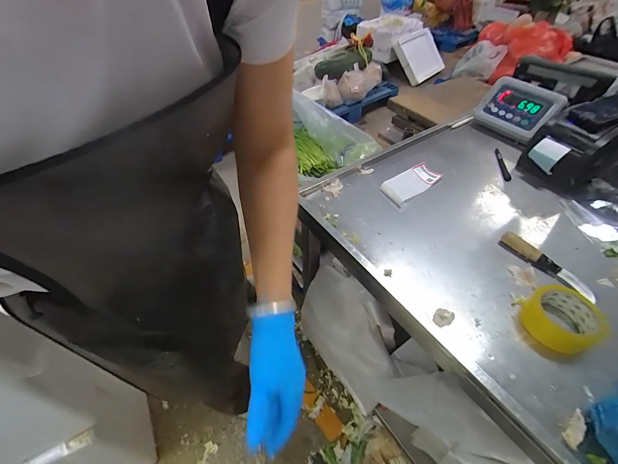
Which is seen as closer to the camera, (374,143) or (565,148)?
(565,148)

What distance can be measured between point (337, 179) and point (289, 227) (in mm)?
420

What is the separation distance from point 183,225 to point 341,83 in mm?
2262

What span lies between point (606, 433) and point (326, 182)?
621 millimetres

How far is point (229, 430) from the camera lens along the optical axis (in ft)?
3.464

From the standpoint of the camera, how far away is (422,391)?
2.065 ft

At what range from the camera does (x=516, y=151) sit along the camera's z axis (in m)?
0.794

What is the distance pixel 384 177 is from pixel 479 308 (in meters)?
0.381

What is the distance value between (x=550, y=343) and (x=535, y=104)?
0.674m

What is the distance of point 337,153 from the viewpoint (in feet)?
3.157

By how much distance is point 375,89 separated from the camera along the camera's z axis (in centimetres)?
259.7

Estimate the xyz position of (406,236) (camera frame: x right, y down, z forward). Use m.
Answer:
(0.212, 0.009, 0.648)

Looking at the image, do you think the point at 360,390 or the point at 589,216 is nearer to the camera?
the point at 589,216

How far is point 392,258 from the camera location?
1.939 ft

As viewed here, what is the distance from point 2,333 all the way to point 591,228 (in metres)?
1.188

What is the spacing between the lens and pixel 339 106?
2.326 meters

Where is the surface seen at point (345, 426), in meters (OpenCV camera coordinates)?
(0.132, 0.695, 1.063)

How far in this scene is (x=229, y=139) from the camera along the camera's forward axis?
0.351 meters

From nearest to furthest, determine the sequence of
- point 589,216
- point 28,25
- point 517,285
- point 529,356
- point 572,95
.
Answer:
point 28,25, point 529,356, point 517,285, point 589,216, point 572,95

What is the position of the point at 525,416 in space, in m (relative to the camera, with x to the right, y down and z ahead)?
(0.287, 0.244, 0.394)

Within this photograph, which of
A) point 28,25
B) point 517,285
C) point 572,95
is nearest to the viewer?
point 28,25

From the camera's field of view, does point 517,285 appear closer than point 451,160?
Yes

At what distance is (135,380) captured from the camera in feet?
2.014
